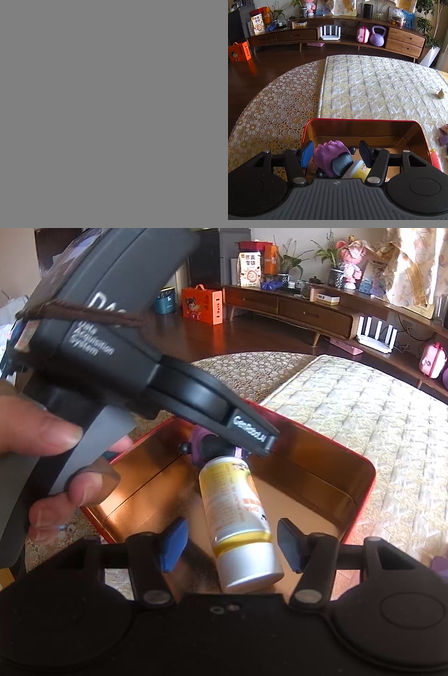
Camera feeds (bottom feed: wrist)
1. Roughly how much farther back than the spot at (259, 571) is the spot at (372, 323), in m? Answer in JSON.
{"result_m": 1.18}
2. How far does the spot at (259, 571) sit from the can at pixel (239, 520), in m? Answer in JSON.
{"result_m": 0.04}
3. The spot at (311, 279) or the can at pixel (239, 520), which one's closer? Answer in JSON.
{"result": "can at pixel (239, 520)"}
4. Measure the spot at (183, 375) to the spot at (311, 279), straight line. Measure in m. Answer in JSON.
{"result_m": 1.98}
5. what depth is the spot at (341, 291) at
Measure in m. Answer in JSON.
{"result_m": 1.30}
